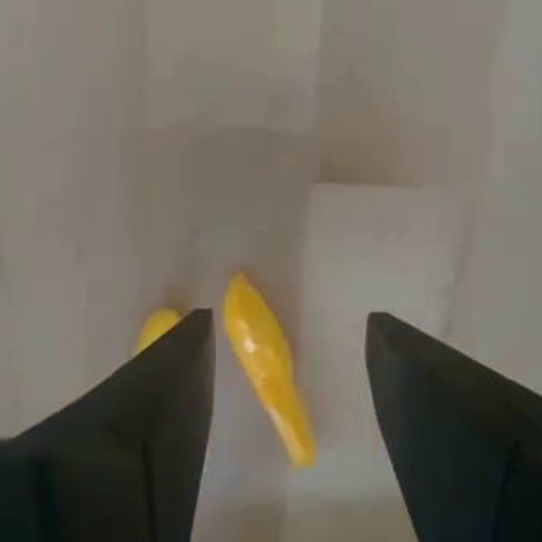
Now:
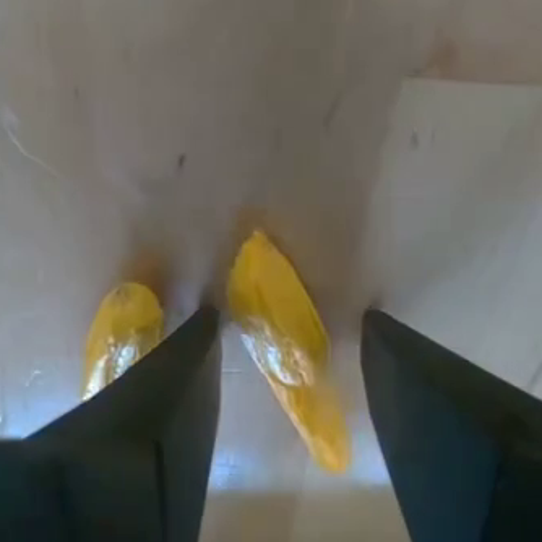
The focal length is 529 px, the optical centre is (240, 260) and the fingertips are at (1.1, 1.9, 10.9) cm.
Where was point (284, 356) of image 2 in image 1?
[260, 355]
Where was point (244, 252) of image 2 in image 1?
[231, 286]
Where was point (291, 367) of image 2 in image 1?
[265, 363]
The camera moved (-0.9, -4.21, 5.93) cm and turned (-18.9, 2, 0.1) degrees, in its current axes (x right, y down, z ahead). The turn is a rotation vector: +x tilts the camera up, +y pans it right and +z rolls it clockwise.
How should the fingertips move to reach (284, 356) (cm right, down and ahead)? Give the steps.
Match in image 1: (260, 355)
Lens distortion: small
Without the rotation = (260, 355) rotated by (18.9, -2, -0.1) degrees = (241, 179)
Disparity in y = 179 - 356 = -177 px
Pixels from centre = 179 - 260 = -81 px
Depth = (focal length · move down - pixels from centre · move ahead) / disparity = (529 · (-4.21) - (-81) · 5.93) / (-177) = (-2227.09 - (-480.33)) / (-177) = -1746.76 / (-177) = 9.9 cm
Right of the camera = (x - centre x) · depth / focal length = (284 - 240) · 9.9 / 529 = 0.8 cm
Down from the camera = (y - centre y) · depth / focal length = (356 - 260) · 9.9 / 529 = 1.8 cm
Offset = (right, down, depth) - fingertips = (0.8, 1.8, 9.9) - (1.1, 1.9, 10.9) = (-0.3, -0.1, -1.0) cm
Would the fingertips close on that exact spot? yes
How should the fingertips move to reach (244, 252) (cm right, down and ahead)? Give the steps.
Match in image 1: (231, 286)
Lens distortion: small
Without the rotation = (231, 286) rotated by (18.9, -2, -0.1) degrees = (212, 107)
Disparity in y = 107 - 252 = -145 px
Pixels from centre = 107 - 260 = -153 px
Depth = (focal length · move down - pixels from centre · move ahead) / disparity = (529 · (-4.21) - (-153) · 5.93) / (-145) = (-2227.09 - (-907.29)) / (-145) = -1319.8 / (-145) = 9.1 cm
Right of the camera = (x - centre x) · depth / focal length = (244 - 240) · 9.1 / 529 = 0.1 cm
Down from the camera = (y - centre y) · depth / focal length = (252 - 260) · 9.1 / 529 = -0.1 cm
Offset = (right, down, depth) - fingertips = (0.1, -0.1, 9.1) - (1.1, 1.9, 10.9) = (-1.0, -2.0, -1.8) cm
Would the fingertips close on that exact spot? no
